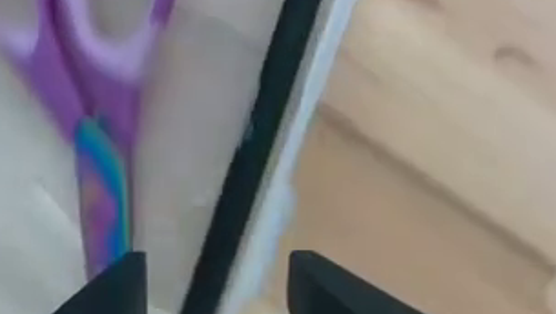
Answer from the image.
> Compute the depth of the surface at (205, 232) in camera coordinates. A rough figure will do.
18 cm.
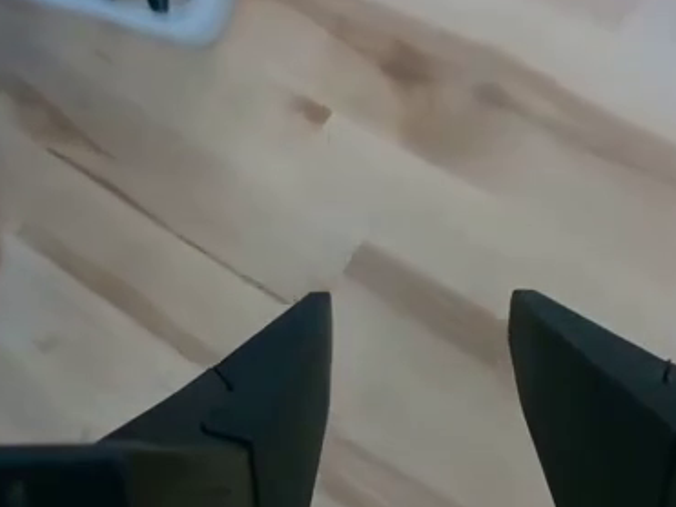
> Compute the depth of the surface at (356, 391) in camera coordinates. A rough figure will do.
26 cm.
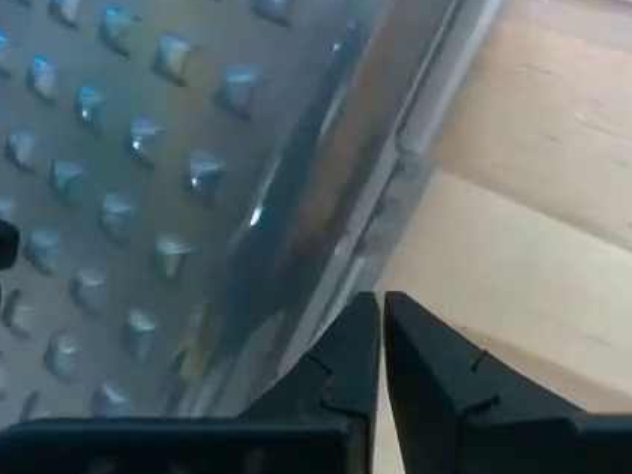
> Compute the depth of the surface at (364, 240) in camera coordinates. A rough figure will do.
14 cm.
